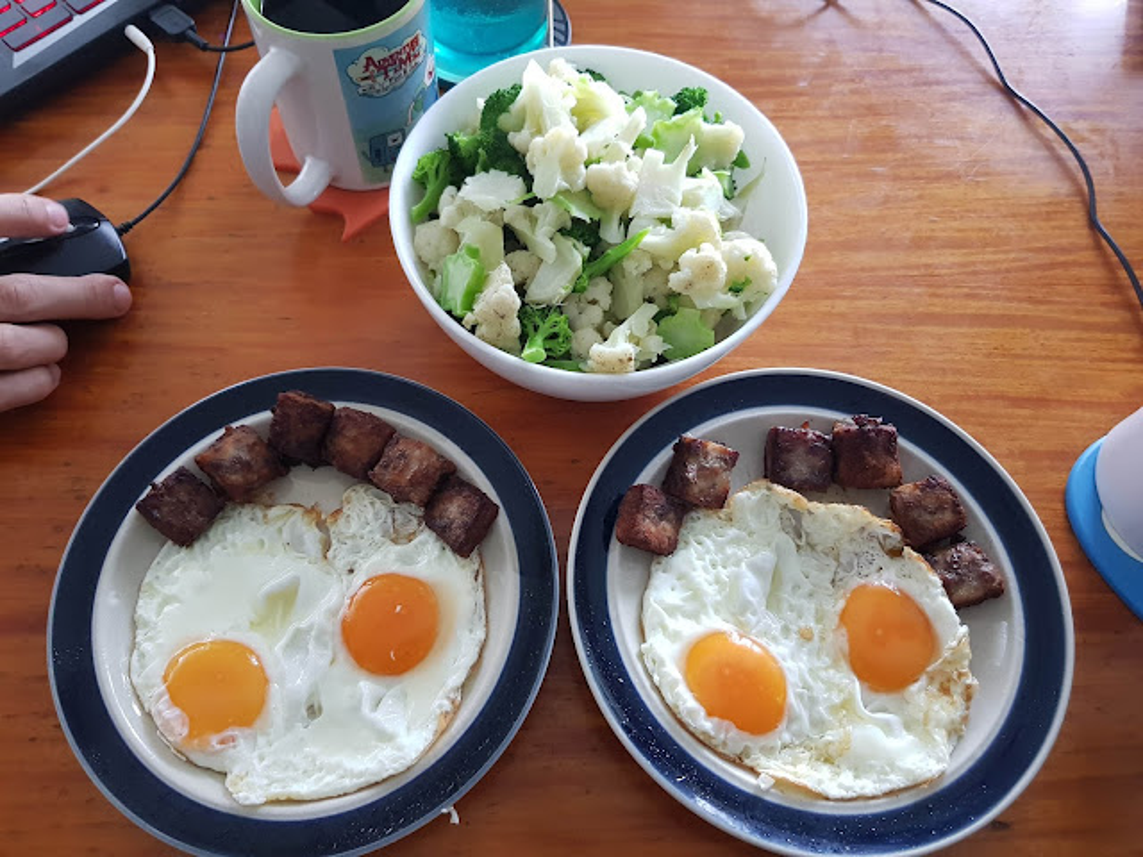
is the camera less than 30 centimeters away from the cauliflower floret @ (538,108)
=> No.
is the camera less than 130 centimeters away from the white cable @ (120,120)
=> Yes.
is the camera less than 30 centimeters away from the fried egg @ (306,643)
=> No.
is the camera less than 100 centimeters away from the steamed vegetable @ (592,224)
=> Yes.
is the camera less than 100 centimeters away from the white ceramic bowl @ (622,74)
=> Yes.
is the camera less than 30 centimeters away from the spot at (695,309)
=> No.
